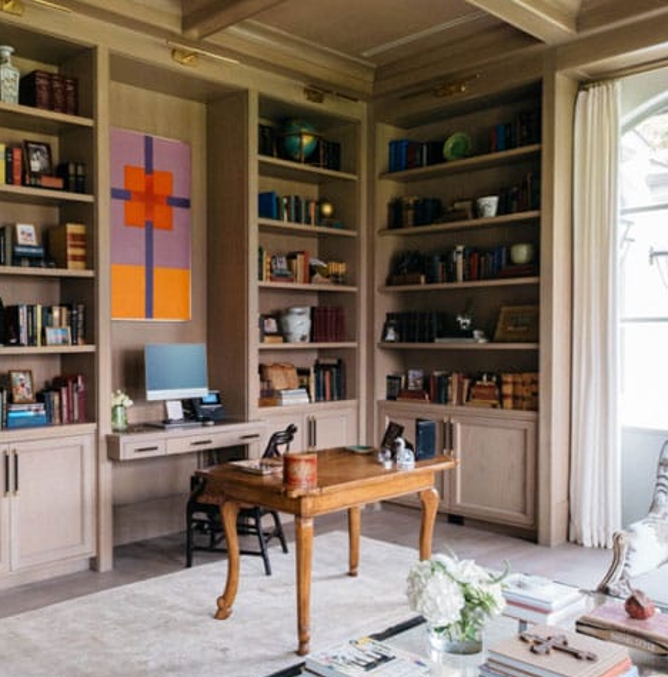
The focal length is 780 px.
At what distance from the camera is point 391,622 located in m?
3.48

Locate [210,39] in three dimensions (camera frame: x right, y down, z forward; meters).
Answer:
(-0.74, -1.80, 4.80)

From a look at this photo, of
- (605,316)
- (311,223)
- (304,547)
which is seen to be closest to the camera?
(304,547)

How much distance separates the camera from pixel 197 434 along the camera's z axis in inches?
184

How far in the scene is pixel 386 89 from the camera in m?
5.76

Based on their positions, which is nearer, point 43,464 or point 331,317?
point 43,464

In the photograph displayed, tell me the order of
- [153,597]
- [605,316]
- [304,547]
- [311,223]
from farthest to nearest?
1. [311,223]
2. [605,316]
3. [153,597]
4. [304,547]

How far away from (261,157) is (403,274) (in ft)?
4.52

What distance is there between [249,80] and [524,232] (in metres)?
2.12

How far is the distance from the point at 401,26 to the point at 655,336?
8.28 ft

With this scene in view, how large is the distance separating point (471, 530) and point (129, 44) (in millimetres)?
3733

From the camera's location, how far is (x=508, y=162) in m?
5.50

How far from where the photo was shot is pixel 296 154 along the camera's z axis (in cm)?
568

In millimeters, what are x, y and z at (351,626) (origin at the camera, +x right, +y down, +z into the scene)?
(81, 1296, 3490)

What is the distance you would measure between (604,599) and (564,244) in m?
2.90

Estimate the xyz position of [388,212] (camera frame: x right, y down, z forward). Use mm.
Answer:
(429, -979, 6096)

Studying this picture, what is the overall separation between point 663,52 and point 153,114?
3183mm

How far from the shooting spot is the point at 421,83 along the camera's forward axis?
219 inches

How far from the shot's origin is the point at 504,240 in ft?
18.3

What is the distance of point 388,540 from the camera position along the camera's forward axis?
5050 mm

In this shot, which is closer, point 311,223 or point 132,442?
point 132,442

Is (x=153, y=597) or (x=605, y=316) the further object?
(x=605, y=316)

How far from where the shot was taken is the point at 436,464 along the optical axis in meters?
3.77
